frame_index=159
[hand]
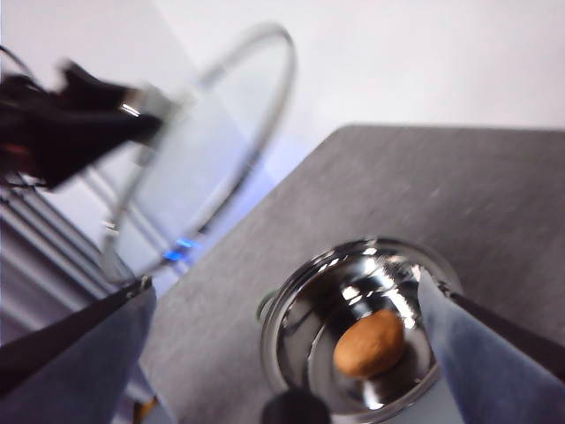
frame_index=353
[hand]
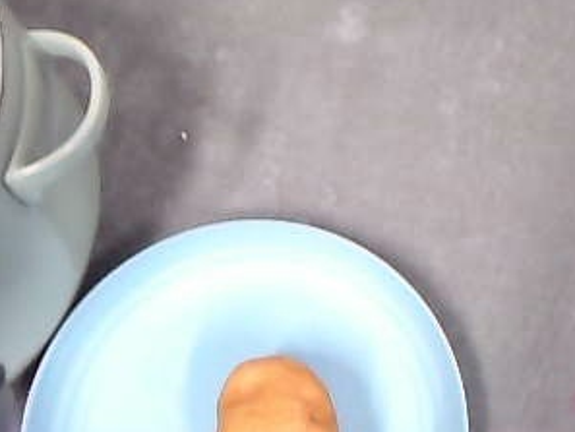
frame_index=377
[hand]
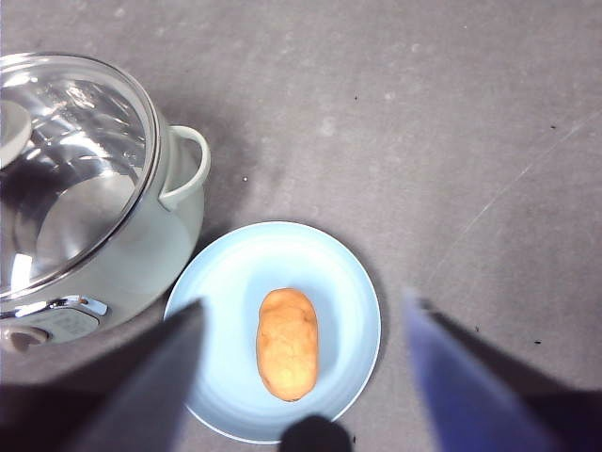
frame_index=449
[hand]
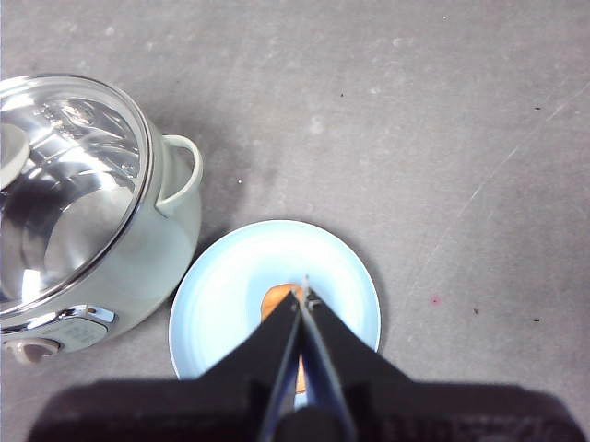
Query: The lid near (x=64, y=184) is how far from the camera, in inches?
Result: 18.3 in
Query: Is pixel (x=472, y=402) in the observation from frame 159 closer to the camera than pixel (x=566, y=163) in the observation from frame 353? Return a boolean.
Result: true
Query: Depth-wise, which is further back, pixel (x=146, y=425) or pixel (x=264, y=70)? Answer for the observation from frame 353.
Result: pixel (x=264, y=70)
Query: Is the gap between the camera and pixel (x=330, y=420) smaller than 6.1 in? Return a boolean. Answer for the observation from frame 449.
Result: true
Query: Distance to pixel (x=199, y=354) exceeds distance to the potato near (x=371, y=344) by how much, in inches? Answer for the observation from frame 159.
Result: 10.6 in
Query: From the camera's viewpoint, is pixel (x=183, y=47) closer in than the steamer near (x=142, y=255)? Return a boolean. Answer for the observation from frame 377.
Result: false
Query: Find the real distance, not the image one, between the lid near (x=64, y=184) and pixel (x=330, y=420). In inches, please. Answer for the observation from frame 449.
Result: 19.0 in
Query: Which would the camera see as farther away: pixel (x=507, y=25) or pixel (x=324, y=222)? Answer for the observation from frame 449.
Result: pixel (x=507, y=25)
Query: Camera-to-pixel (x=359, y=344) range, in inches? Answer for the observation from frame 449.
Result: 3.7 in
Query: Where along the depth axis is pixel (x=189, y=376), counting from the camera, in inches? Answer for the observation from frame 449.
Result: 15.2 in
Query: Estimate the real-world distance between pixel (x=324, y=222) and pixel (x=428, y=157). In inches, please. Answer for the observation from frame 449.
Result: 5.5 in
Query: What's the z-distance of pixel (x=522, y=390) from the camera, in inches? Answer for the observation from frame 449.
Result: 2.3 in
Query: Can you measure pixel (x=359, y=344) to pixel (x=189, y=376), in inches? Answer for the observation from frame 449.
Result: 13.2 in
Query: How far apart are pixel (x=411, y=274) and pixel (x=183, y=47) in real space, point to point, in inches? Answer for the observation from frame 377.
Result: 16.6 in
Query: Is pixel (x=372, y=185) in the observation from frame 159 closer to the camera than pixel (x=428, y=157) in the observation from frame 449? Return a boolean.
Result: false
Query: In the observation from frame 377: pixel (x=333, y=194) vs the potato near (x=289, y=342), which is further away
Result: pixel (x=333, y=194)
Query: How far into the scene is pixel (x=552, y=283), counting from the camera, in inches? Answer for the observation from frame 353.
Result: 16.7 in
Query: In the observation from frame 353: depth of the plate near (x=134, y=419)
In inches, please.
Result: 16.4 in
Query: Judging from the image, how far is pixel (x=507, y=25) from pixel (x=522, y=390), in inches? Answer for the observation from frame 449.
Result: 23.3 in
